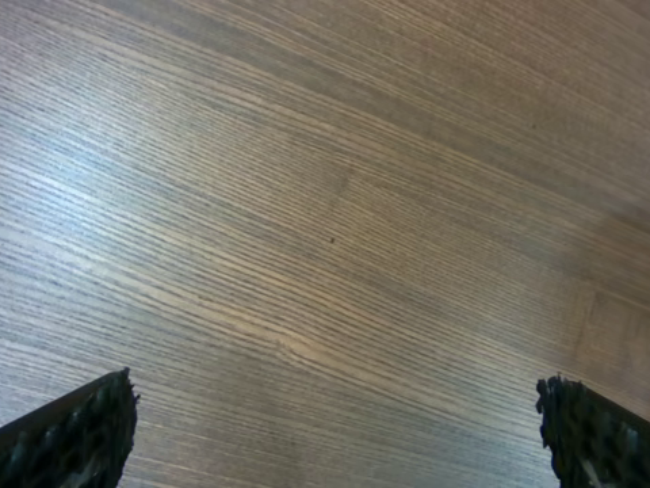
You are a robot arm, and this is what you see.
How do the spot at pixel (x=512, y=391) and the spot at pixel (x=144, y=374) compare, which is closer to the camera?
The spot at pixel (x=144, y=374).

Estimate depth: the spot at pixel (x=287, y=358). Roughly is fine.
212 mm.

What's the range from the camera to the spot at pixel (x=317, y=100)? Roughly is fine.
226 mm.

